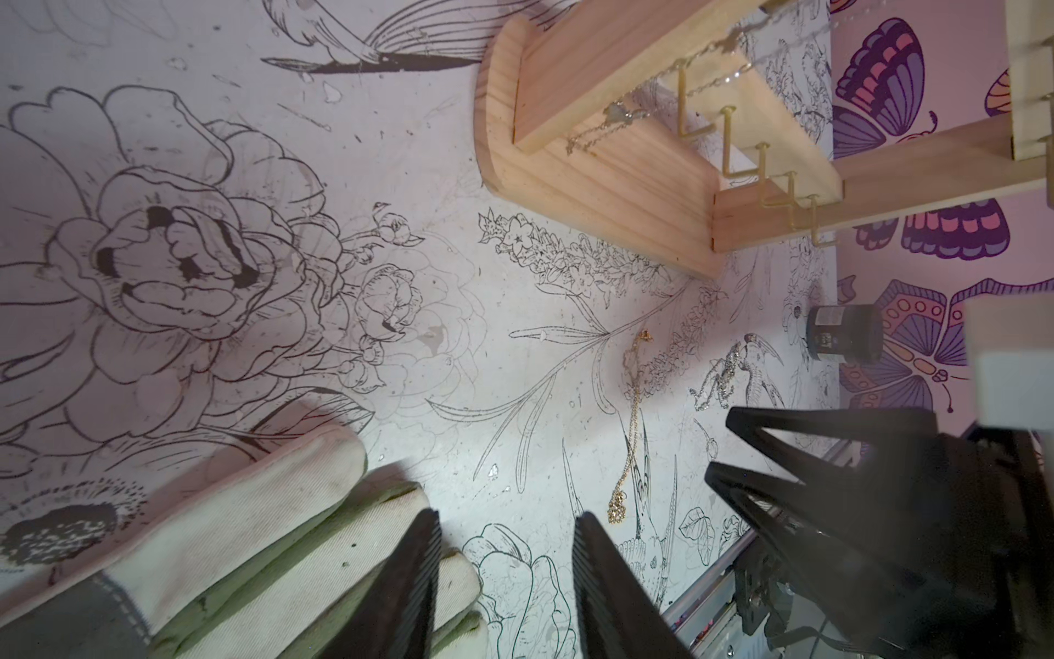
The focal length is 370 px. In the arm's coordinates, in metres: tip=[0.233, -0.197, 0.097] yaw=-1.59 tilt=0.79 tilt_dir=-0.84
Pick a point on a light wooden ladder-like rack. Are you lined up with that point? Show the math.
Light wooden ladder-like rack: pixel (634, 190)
Spot straight below the gripper: (392, 448)
Error right in the picture ~ 0.157 m
Error up in the picture ~ 0.140 m
Picture right, in the arm's axes = (cos(yaw), sin(yaw)) = (cos(-1.59), sin(-1.59)) = (-0.019, -1.000)
Picture up, in the arm's axes = (-sin(yaw), cos(yaw)) = (1.000, -0.019)
Move = error right * picture right + error up * picture up = 0.157 * (-0.019, -1.000) + 0.140 * (1.000, -0.019) = (0.137, -0.160) m
New position = tip + move = (0.233, -0.197) + (0.137, -0.160) = (0.370, -0.357) m
Distance to move = sqrt(0.137**2 + (-0.160)**2) = 0.211 m
Lined up (within 0.02 m)? 0.211 >= 0.02, so no
